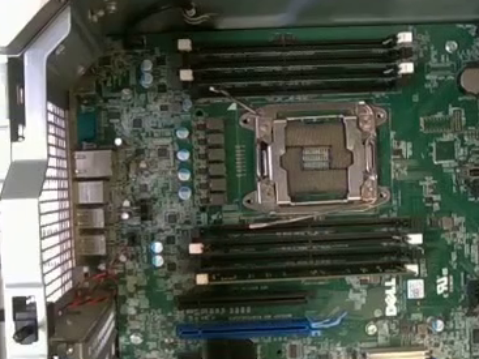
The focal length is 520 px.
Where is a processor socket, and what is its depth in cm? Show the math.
Position in the image: (315, 148)
Edge pixels: (256, 159), (376, 156)
Apparent size = √((376 − 256)² + (159 − 156)²) = 120 px
Real size ≈ 8.2 cm
Depth = focal length × real size ÷ apparent size = 520 × 8.2 ÷ 120 = 35.5 cm
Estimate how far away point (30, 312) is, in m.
0.208
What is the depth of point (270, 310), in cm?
35.8
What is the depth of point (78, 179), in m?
0.330
